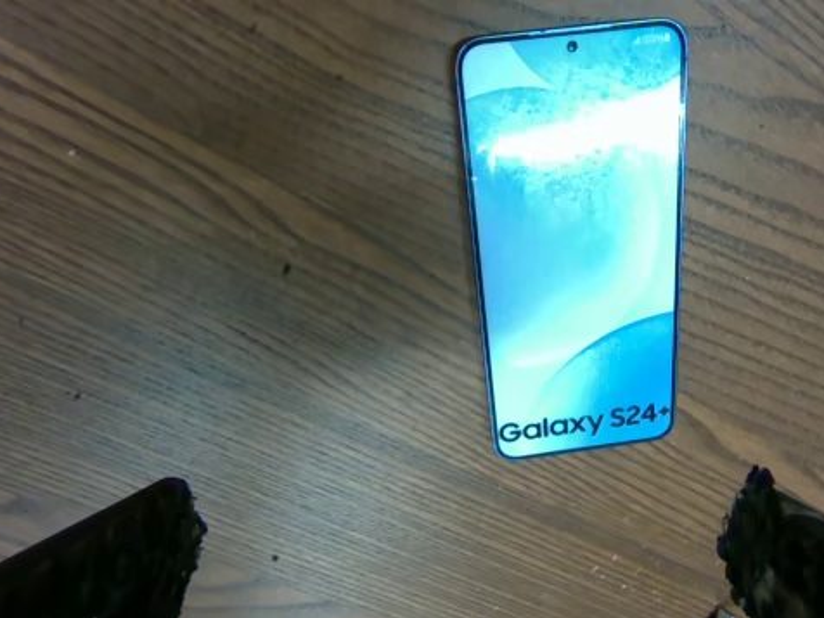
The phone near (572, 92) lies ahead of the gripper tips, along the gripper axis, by 12cm.
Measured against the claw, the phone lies right.
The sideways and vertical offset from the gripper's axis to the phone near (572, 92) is 3cm right and 6cm up.
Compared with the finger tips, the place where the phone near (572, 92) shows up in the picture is higher.
